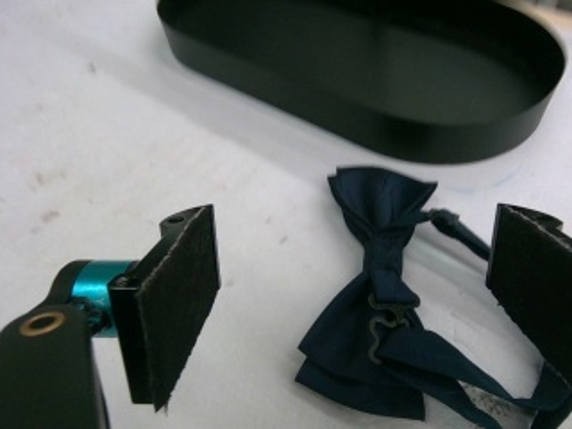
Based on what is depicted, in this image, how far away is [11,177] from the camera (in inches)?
9.36

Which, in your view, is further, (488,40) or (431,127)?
(488,40)

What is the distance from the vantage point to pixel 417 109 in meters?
0.245

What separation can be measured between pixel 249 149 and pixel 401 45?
15.2 centimetres

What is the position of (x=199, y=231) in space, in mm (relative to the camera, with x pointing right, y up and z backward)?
(-20, -4, -93)

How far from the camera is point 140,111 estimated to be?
266 mm

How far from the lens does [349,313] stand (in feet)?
0.514

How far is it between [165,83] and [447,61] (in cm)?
20.4

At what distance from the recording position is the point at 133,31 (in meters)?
0.334

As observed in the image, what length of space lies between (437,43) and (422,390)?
25.5 centimetres

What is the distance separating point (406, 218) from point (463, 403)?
0.257ft

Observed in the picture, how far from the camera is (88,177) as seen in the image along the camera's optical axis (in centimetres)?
23.2

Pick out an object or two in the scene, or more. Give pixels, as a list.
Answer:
- empty black tray (504, 115)

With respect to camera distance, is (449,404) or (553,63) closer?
(449,404)

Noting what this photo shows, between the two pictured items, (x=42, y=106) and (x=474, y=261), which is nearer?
(x=474, y=261)

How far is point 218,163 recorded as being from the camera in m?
0.231

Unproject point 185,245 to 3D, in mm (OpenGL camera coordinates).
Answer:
(-22, -7, -85)

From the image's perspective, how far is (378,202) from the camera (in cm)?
18.4
